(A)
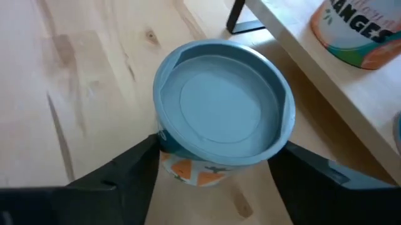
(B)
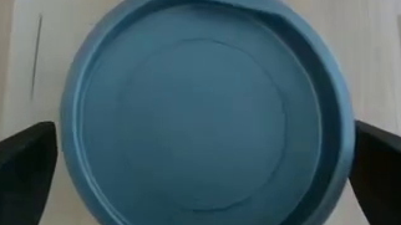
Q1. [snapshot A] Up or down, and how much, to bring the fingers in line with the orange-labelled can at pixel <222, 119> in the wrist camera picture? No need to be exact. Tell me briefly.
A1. Estimate: 0.02m up.

